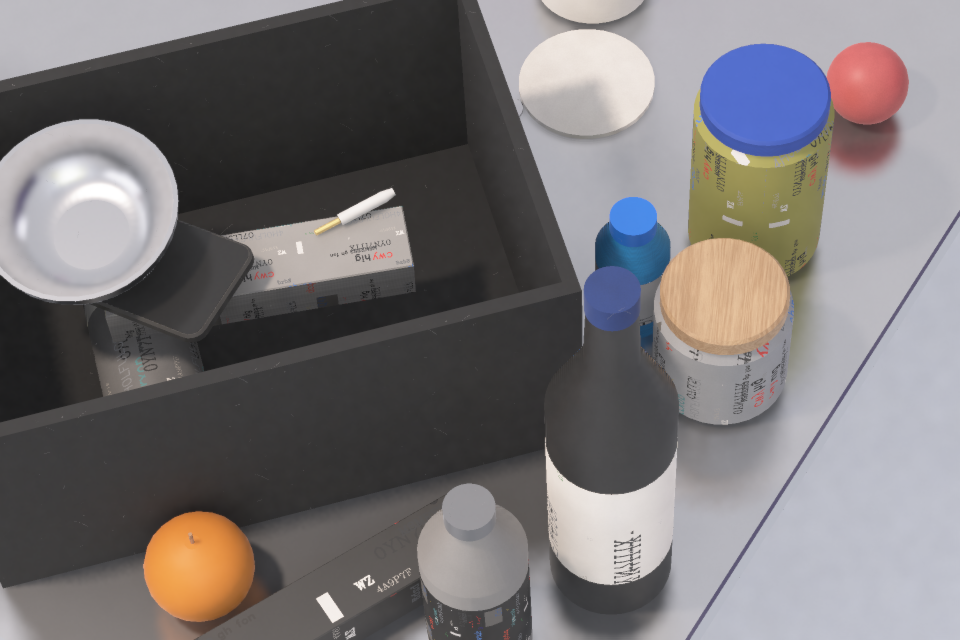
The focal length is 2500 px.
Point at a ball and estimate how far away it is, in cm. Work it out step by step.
Position in the image: (867, 83)
Endpoints: (860, 43), (877, 122)
Size in pixels = √((877 - 860)² + (122 - 43)²) = 81 px
Actual size ≈ 5.5 cm
Depth = focal length · actual size / size in pixels = 2500 · 5.5 / 81 = 169.8 cm
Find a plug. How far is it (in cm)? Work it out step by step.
Position in the image: (358, 210)
Endpoints: (315, 232), (393, 191)
Size in pixels = √((393 - 315)² + (232 - 191)²) = 88 px
Actual size ≈ 5.6 cm
Depth = focal length · actual size / size in pixels = 2500 · 5.6 / 88 = 159.1 cm
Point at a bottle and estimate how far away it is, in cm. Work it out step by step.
Position in the image: (475, 570)
Endpoints: (419, 565), (528, 560)
Size in pixels = √((528 - 419)² + (565 - 560)²) = 109 px
Actual size ≈ 6.3 cm
Depth = focal length · actual size / size in pixels = 2500 · 6.3 / 109 = 144.5 cm
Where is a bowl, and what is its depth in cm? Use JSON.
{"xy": [84, 211], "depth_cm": 156.9}
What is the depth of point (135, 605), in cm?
155.7
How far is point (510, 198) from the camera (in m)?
1.599
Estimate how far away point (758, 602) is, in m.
2.366
